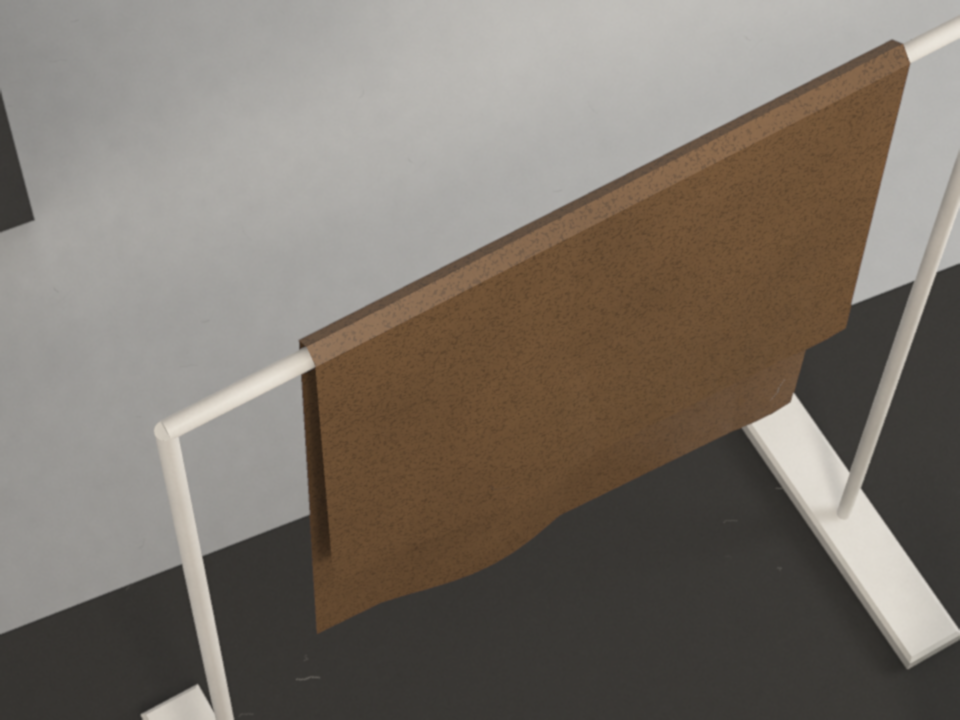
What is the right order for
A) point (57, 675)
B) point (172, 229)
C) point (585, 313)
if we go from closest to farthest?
point (585, 313)
point (57, 675)
point (172, 229)

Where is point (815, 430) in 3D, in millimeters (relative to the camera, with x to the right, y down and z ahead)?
(166, 35, 1369)

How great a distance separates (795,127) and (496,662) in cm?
47.4

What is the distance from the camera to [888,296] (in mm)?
1416

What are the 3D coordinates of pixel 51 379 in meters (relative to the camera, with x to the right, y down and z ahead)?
(-0.319, 0.015, 2.060)

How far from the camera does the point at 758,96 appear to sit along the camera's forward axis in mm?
2178

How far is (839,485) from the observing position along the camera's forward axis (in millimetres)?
1356

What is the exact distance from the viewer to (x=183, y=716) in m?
1.298

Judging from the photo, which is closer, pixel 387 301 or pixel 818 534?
pixel 387 301

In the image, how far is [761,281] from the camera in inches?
39.69

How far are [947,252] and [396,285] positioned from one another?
1.386 ft

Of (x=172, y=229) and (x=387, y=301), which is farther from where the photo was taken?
(x=172, y=229)

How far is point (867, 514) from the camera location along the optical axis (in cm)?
134.9

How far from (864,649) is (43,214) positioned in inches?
38.50

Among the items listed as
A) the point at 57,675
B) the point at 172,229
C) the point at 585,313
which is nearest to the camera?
the point at 585,313

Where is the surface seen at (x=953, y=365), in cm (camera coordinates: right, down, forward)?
(23.9, 0.3, 139.9)

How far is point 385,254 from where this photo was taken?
6.925 feet

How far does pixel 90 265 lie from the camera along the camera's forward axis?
82.77 inches

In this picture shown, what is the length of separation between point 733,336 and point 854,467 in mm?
278

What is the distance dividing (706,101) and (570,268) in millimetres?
1282

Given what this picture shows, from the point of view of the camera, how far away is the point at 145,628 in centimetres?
133.0

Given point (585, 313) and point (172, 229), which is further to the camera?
point (172, 229)

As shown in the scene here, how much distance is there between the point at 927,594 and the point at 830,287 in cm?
32.7
